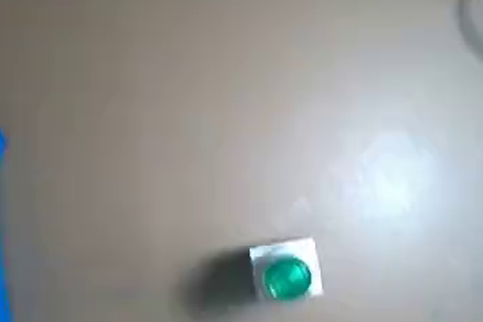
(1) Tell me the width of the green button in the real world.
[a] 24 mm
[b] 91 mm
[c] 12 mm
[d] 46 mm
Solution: [a]
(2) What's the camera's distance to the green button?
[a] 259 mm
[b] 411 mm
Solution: [a]
